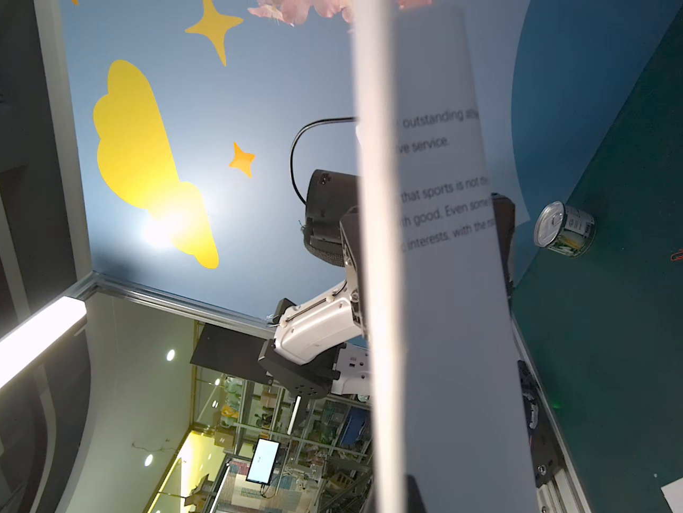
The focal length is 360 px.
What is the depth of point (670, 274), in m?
0.431
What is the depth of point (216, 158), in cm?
72.4
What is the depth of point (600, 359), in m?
0.501
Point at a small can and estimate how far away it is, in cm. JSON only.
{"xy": [564, 227], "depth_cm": 57.1}
